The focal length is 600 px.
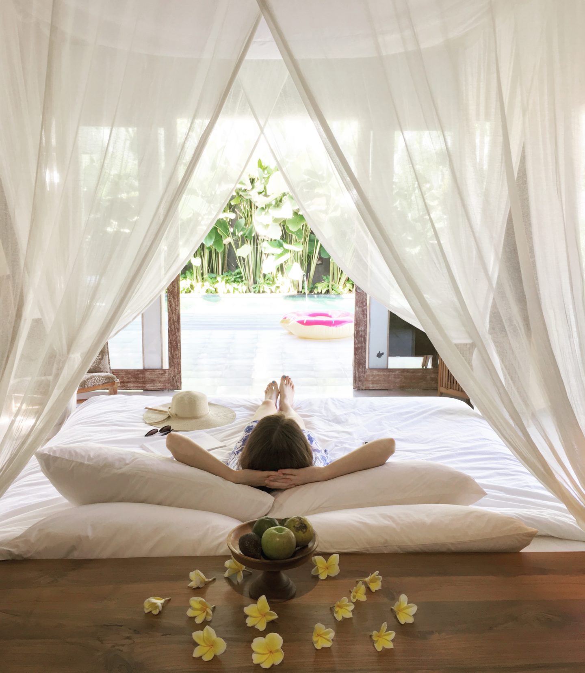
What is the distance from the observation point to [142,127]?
5.49 feet

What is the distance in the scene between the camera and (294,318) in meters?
8.43

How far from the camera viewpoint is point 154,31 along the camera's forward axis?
1.64 m

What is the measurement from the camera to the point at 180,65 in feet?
5.56

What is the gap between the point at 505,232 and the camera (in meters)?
1.59

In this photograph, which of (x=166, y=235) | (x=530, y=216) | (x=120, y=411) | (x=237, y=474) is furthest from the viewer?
(x=120, y=411)

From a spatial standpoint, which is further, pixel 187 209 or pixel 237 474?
pixel 187 209

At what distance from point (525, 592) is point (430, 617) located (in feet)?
0.86

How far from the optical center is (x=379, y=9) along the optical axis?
5.25 feet

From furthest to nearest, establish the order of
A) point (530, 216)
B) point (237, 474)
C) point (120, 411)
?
point (120, 411), point (237, 474), point (530, 216)

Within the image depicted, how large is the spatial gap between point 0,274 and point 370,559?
4.00 ft

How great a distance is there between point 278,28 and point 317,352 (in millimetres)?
5904

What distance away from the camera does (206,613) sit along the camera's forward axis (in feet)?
4.06

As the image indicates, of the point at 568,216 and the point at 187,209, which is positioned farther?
the point at 187,209

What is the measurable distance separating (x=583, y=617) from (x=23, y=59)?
1.90m

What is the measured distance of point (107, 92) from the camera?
1.62 meters

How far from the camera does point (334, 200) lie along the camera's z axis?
2.61 meters

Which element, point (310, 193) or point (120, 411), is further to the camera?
point (120, 411)

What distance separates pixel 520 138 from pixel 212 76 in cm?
87

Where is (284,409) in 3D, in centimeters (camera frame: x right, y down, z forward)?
(-4, 38, 313)

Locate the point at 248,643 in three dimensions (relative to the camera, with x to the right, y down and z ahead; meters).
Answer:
(-0.09, 0.60, 1.17)

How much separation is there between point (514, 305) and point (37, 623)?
53.1 inches

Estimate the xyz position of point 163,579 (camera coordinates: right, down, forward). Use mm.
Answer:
(-300, 568, 1405)
